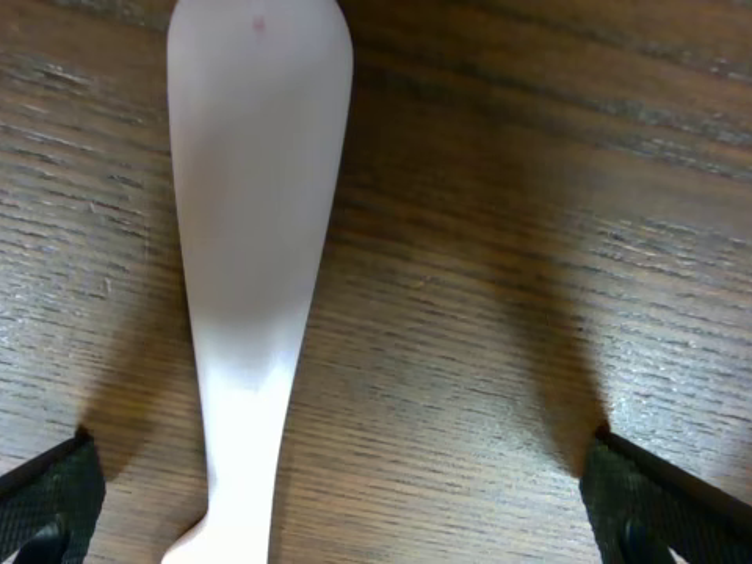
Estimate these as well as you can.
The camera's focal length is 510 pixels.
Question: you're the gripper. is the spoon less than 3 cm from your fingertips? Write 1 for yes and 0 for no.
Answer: 0

